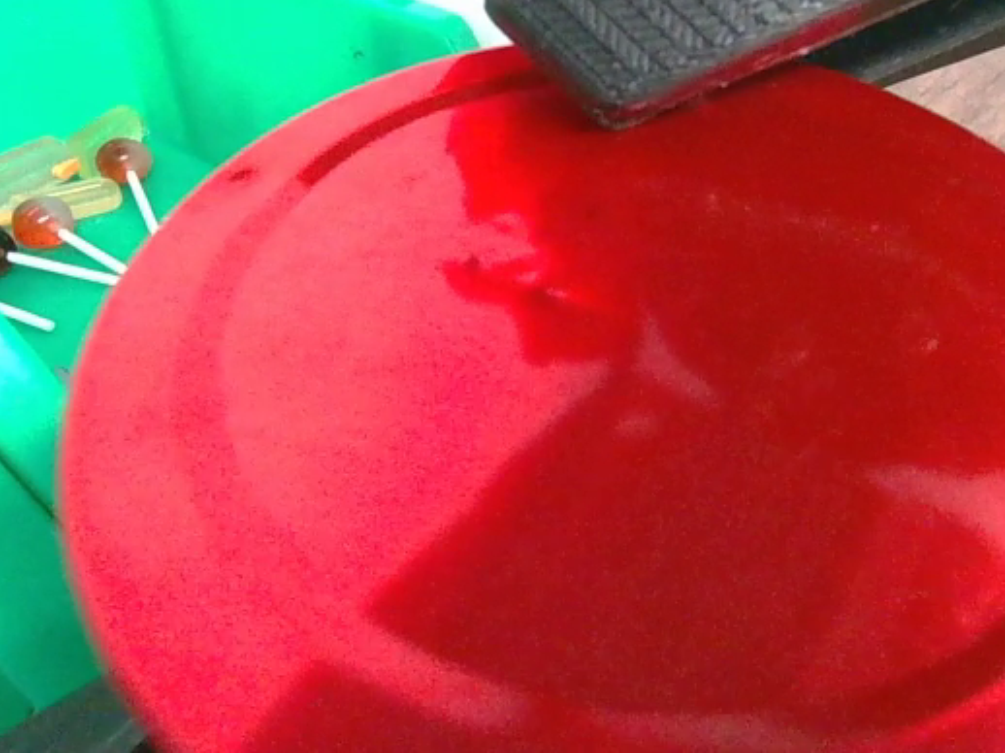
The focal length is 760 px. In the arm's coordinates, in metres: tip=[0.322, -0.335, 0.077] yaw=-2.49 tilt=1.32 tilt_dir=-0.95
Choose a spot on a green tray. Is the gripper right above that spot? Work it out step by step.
Green tray: at (117, 0)
Going straight down, the gripper lands at: (610, 571)
Error right in the image ≈ -0.149 m
Error up in the image ≈ 0.181 m
Image right, in the arm's axes = (cos(yaw), sin(yaw)) = (cos(-2.49), sin(-2.49)) = (-0.795, -0.606)
Image up, in the arm's axes = (-sin(yaw), cos(yaw)) = (0.606, -0.795)
Move = error right × image right + error up × image up = -0.149 × (-0.795, -0.606) + 0.181 × (0.606, -0.795) = (0.228, -0.054) m
Target = tip + move = (0.322, -0.335) + (0.228, -0.054) = (0.550, -0.389) m
Distance to move = √(0.228² + (-0.054)²) = 0.234 m
Lined up (within 0.02 m)? 0.234 ≥ 0.02, so no
